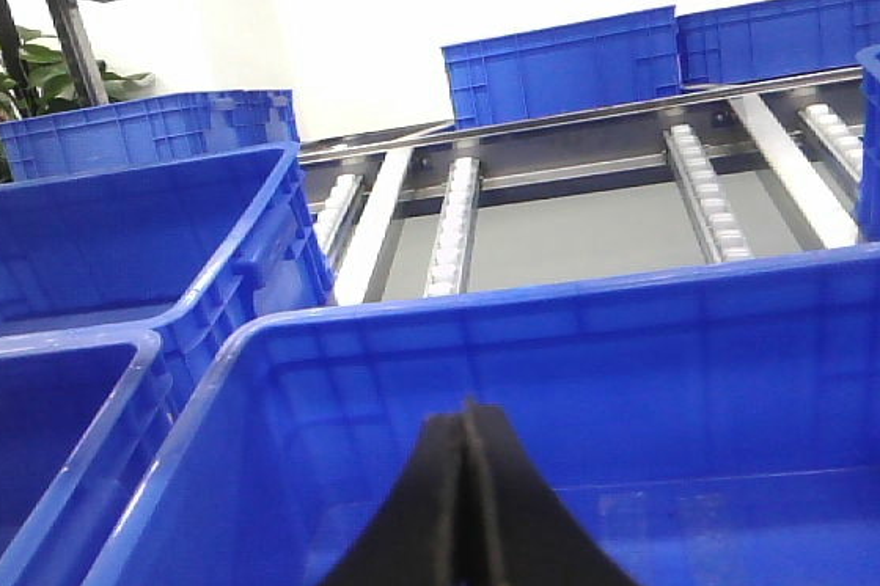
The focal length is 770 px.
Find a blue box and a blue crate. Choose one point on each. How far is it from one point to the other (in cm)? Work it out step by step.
Blue box: pixel (805, 32), depth ≈ 152.8 cm
Blue crate: pixel (605, 62), depth ≈ 132.3 cm
Gap in the image plane ≈ 44.4 cm
Depth gap = 152.8 − 132.3 = 20.5 cm
Total distance = √(gap in the image plane² + depth gap²) = √(44.4² + 20.5²) = 48.9 cm
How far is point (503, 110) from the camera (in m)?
1.361
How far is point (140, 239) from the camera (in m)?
0.817
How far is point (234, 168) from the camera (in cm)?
76.5
